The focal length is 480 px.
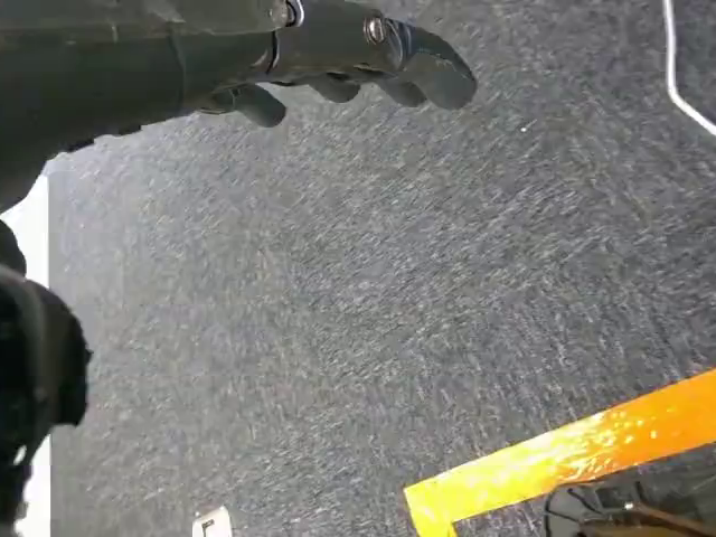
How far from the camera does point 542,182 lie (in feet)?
1.941

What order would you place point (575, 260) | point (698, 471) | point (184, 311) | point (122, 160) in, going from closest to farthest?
point (698, 471)
point (575, 260)
point (184, 311)
point (122, 160)

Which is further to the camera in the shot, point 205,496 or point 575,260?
point 205,496

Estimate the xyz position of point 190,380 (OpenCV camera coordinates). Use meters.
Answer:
(-0.342, 0.230, 0.978)

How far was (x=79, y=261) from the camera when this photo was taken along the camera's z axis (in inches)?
57.57

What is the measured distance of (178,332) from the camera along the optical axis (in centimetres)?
104.0

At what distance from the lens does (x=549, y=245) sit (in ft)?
1.869

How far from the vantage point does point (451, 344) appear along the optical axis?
626mm

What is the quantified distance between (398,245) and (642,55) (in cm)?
37.9

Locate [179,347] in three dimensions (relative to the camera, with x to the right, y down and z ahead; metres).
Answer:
(-0.383, 0.170, 1.029)

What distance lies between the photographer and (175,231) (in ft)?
3.714

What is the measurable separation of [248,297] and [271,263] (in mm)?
82

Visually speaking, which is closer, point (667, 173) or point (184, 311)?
point (667, 173)

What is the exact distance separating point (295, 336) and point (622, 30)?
2.059 ft

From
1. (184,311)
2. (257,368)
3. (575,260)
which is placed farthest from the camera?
(184,311)

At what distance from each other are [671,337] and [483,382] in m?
0.209

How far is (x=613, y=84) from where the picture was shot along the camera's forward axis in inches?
21.94

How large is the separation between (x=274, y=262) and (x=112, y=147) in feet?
3.051

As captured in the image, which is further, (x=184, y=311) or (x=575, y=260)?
(x=184, y=311)

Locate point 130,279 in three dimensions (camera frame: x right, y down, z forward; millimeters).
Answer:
(-584, 28, 1228)

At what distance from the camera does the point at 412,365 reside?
65.8 cm

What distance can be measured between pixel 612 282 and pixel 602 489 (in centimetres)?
21.5

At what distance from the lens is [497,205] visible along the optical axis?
2.049 ft
